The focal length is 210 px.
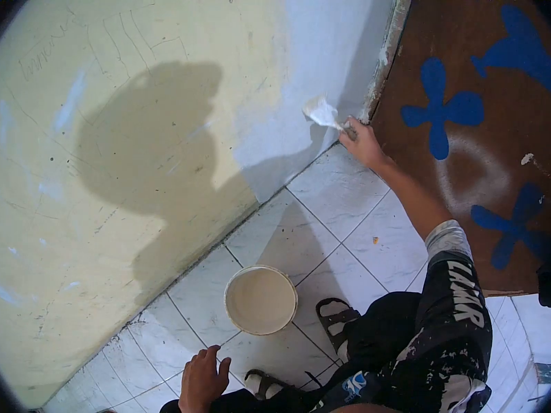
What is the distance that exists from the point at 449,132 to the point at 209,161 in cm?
62.7

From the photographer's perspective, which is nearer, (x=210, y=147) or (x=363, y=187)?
(x=210, y=147)

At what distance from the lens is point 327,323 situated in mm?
568

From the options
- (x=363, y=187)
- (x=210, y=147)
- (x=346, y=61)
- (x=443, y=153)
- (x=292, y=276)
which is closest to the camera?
(x=210, y=147)

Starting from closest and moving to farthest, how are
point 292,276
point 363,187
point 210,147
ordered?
point 210,147 → point 292,276 → point 363,187

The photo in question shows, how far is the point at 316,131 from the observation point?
628 mm

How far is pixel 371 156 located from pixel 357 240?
1.126ft

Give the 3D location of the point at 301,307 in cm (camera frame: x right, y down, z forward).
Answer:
(8.4, 33.6, 64.7)

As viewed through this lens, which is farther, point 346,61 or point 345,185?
point 345,185

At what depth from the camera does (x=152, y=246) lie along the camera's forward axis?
448 millimetres

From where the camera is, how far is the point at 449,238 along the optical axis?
0.842 ft

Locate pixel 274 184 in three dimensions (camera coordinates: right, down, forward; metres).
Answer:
(-0.005, -0.073, 0.715)

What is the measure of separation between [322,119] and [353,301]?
1.823 feet

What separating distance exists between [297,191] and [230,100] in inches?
19.38

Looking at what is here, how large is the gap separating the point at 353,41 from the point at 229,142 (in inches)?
15.50

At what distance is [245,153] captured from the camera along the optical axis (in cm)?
45.7

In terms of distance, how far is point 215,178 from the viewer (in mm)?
438

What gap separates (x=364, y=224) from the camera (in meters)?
0.696

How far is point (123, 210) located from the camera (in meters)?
0.305

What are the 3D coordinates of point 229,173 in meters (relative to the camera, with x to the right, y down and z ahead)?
(-0.104, -0.074, 0.464)

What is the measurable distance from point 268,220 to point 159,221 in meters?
0.403

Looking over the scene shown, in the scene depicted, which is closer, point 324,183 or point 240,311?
point 240,311

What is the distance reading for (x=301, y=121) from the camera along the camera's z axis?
0.522 m
